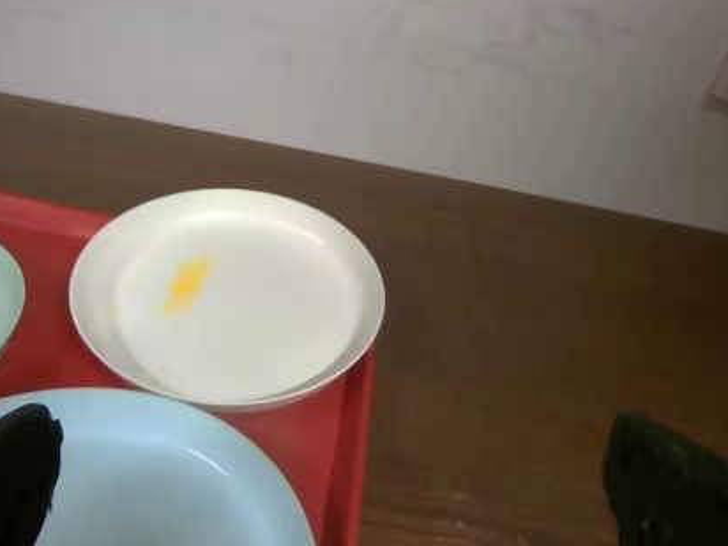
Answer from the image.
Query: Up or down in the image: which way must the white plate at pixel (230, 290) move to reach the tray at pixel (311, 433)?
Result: down
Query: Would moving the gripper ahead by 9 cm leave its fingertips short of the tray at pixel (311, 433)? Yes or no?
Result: yes
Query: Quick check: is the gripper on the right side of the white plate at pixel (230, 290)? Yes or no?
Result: yes
